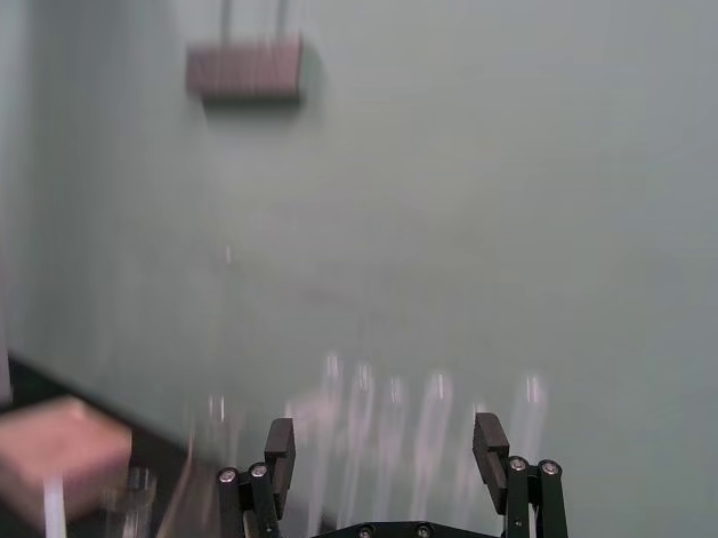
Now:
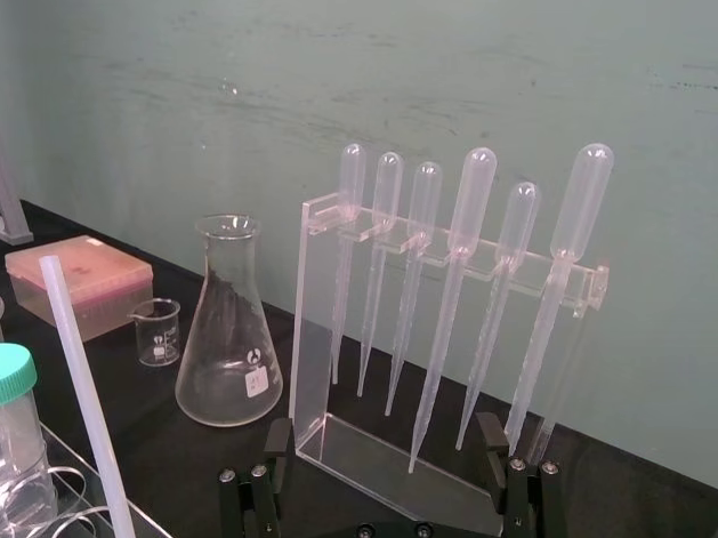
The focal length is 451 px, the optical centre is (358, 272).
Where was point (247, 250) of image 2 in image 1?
[231, 438]
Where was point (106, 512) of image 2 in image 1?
out of view
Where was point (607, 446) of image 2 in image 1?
out of view
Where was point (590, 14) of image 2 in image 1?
[536, 215]
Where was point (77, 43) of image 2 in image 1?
[88, 205]
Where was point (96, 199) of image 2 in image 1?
[79, 343]
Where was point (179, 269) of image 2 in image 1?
[157, 432]
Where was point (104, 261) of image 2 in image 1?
[84, 431]
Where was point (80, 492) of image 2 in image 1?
out of view
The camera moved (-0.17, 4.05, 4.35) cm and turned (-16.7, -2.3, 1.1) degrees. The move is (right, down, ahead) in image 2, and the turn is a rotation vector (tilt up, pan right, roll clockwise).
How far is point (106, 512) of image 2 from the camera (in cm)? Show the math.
Match in image 1: out of view, so can't triangulate
Estimated depth ≈ 26.8 cm
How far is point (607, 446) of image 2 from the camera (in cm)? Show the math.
Match in image 1: out of view, so can't triangulate
Estimated depth ≈ 37.3 cm
